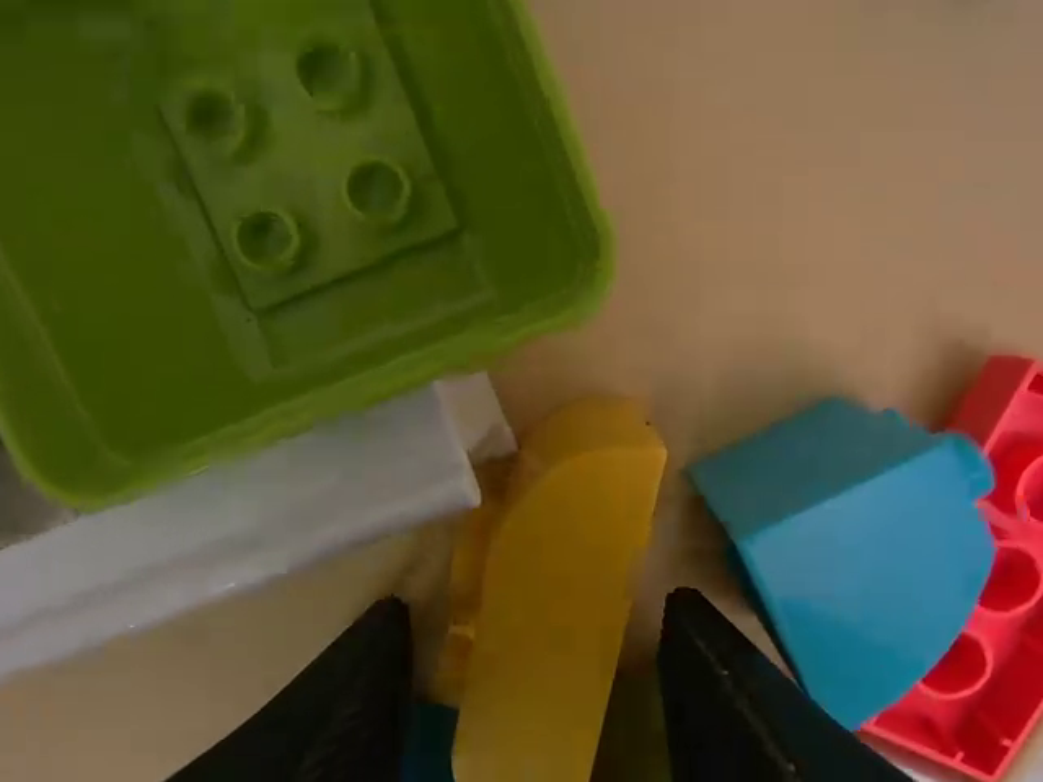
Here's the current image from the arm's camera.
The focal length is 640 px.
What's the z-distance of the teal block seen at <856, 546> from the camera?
8.0 cm

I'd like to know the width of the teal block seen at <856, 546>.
3.3 cm

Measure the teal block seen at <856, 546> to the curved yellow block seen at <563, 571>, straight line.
3.7 cm

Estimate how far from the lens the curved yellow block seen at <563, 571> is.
8.2 cm

